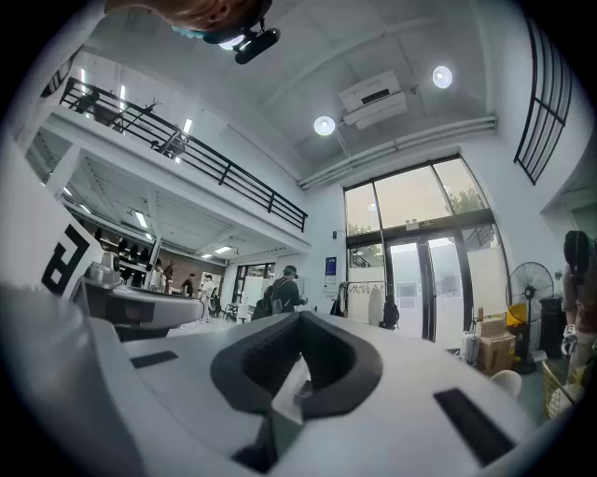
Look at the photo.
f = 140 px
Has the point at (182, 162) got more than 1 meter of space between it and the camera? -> Yes
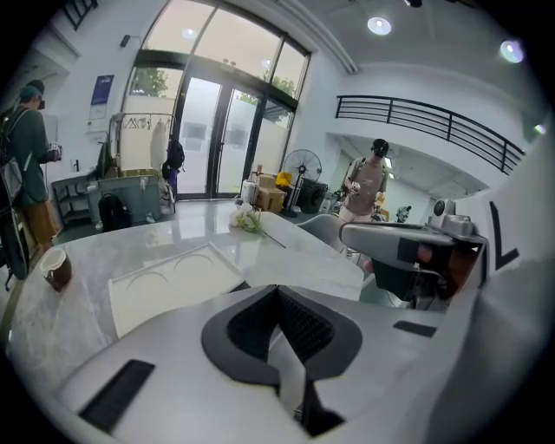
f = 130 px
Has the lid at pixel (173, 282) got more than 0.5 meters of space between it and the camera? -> No
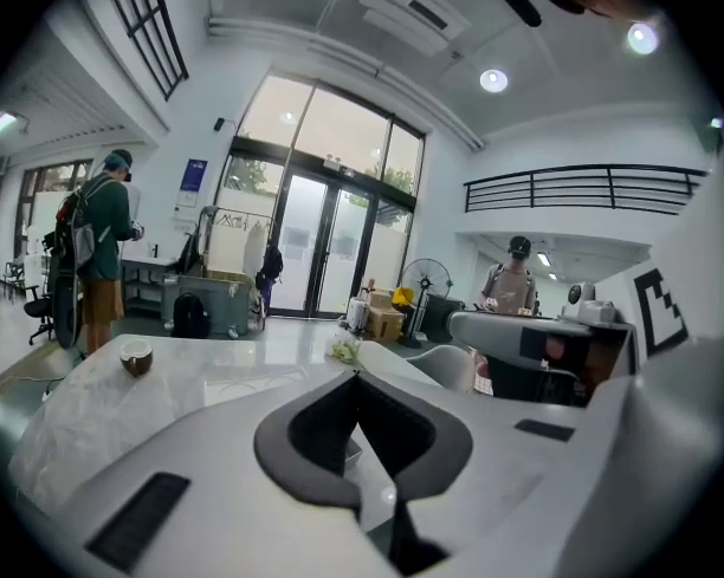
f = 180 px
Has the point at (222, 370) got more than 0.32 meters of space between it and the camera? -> Yes
